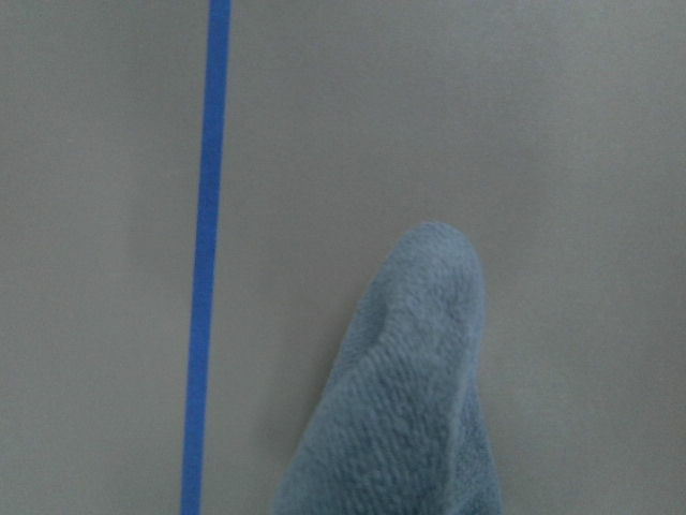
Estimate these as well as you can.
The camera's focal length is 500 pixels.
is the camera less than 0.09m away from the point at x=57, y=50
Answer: nope
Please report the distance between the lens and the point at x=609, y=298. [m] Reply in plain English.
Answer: It's 0.219m away.
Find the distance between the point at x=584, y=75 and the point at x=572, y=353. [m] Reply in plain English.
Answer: It comes to 0.122m.
